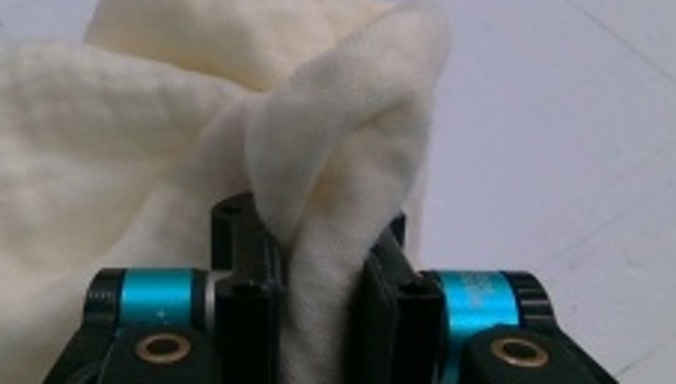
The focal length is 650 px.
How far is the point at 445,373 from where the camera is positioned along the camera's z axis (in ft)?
0.270

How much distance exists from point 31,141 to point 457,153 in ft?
0.456

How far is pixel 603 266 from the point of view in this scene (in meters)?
0.210

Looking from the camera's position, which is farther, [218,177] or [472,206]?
[472,206]

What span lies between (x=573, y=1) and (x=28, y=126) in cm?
24.1

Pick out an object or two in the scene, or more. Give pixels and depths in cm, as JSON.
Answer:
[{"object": "cloth", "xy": [55, 174], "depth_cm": 14.0}]

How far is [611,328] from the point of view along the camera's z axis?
0.196 metres

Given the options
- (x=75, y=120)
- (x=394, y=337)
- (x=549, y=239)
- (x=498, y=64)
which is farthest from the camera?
(x=498, y=64)

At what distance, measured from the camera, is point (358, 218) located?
0.094 metres

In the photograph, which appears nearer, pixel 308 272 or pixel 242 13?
pixel 308 272

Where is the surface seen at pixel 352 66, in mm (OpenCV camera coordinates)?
(2, -18, 94)

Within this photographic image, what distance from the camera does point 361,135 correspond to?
0.097 meters

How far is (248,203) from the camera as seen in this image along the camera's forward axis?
10.6cm

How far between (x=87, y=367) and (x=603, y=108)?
0.754 ft

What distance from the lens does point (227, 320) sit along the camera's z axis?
3.08 inches

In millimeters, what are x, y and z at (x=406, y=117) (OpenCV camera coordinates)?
(10, -11, 98)

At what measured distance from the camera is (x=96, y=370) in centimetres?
7.1

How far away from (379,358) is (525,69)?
0.663ft
